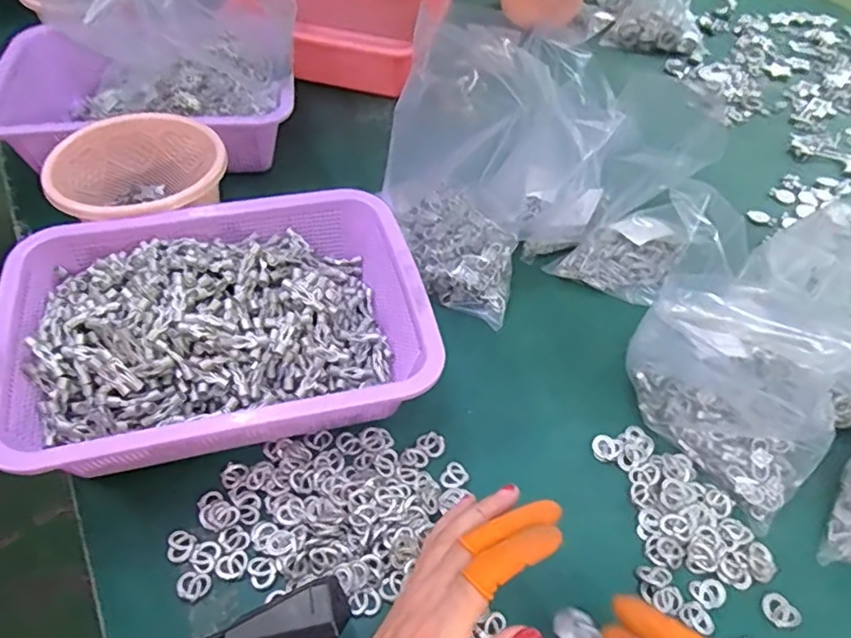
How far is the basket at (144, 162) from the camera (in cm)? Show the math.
Edges: (41, 181), (226, 150)
Actual span ≈ 16.7 cm
Span in pixels = √((226 − 41)² + (181 − 150)²) = 188 px
Focal length ≈ 580 px
Distance from the camera = focal length × actual span / span in pixels = 580 × 16.7 / 188 = 51.5 cm
